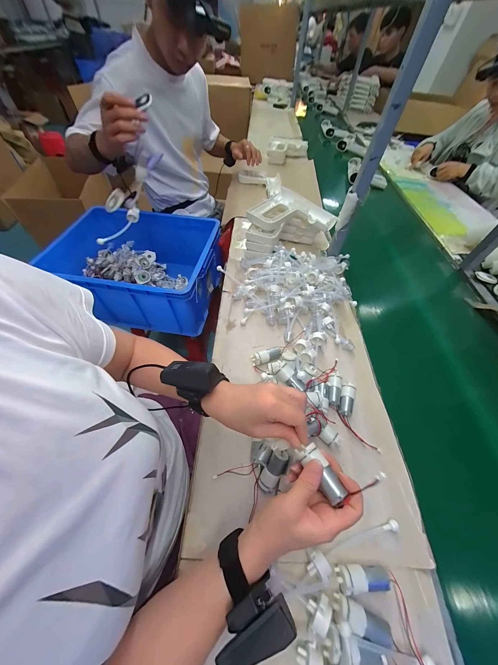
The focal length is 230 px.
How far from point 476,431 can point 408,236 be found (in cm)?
126.8

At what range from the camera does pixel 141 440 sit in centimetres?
22.9

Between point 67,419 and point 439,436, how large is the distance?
41.65 inches

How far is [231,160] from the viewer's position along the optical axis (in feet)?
3.352

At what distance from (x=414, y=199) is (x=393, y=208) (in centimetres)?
25.3

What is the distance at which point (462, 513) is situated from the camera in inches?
26.50

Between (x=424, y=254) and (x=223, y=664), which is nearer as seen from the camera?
(x=223, y=664)

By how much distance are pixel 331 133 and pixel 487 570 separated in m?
2.139

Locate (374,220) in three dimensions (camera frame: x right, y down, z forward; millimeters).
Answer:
(790, -706, 1439)

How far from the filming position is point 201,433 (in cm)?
39.6

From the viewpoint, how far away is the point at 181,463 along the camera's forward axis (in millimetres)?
407

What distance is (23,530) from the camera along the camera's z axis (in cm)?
14.5

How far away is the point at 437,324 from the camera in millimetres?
871

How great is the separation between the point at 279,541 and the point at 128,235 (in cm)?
107.5

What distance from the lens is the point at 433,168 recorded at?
1190mm

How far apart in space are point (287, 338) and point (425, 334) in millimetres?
733

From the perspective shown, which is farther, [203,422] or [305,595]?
[203,422]

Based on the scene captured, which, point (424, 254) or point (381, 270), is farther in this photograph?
point (381, 270)

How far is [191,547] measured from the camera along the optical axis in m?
0.303

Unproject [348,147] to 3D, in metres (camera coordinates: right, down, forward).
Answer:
(0.625, -1.158, 1.429)

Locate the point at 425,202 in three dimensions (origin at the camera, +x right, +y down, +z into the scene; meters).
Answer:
(0.837, -0.614, 1.078)

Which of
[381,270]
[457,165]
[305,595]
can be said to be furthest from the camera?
[381,270]

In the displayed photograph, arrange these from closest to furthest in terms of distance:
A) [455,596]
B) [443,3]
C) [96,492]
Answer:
[96,492]
[443,3]
[455,596]
